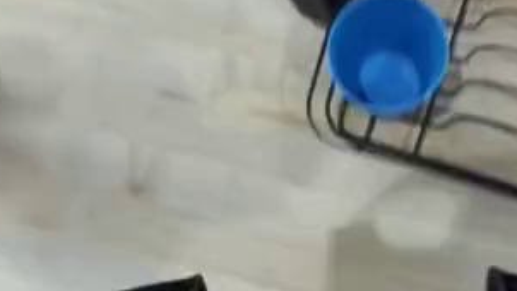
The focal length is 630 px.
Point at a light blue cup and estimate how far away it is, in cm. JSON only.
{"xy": [389, 36], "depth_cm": 46.2}
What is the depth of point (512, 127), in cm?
50.8
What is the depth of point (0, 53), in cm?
52.6
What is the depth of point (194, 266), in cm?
52.5
